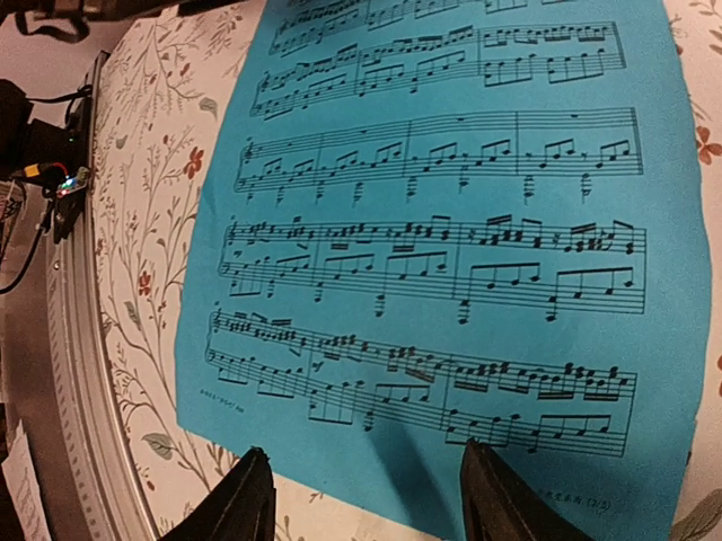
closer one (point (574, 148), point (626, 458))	Point (626, 458)
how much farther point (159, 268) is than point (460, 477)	10 cm
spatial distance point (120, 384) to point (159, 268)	8 cm
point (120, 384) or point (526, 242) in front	Point (526, 242)
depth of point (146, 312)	20 cm
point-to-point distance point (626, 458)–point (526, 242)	7 cm
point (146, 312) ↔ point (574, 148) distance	22 cm
